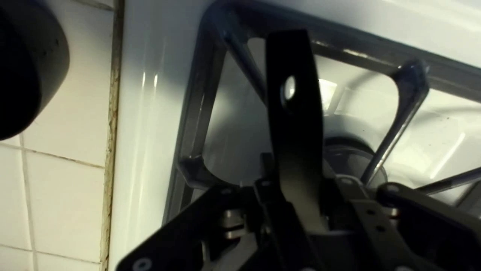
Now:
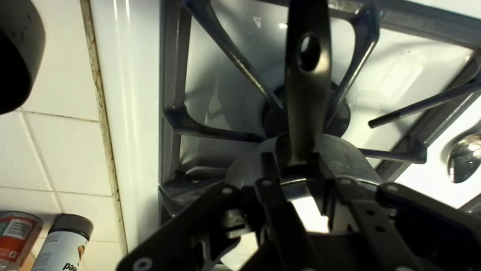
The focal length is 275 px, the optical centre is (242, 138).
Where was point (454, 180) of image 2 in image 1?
out of view
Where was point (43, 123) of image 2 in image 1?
[42, 165]
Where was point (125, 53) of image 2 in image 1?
[148, 93]
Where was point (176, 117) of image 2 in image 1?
[192, 168]
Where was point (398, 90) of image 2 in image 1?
[439, 160]
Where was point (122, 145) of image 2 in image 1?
[124, 198]
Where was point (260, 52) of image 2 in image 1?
hidden
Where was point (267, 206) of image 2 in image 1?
on the gripper
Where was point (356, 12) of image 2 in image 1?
[399, 66]
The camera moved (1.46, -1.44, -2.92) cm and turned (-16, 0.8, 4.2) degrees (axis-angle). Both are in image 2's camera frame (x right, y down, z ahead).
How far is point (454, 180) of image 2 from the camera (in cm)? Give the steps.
Same point in image 1: out of view, so can't triangulate
Estimated depth ≈ 29.1 cm
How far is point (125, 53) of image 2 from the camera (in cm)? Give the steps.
Same point in image 1: (148, 93)
Lens distortion: small
Corrected for the turn = (148, 93) rotated by (16, -0.8, -4.2) degrees = (129, 16)
Disparity in y = 16 − 53 = -37 px
Pixels from centre = 16 − 138 = -122 px
Depth = (focal length × move down − pixels from centre × move ahead) ÷ disparity = (275 × (-1.44) − (-122) × (-2.92)) ÷ (-37) = (-396 − 356.24) ÷ (-37) = -752.24 ÷ (-37) = 20.3 cm
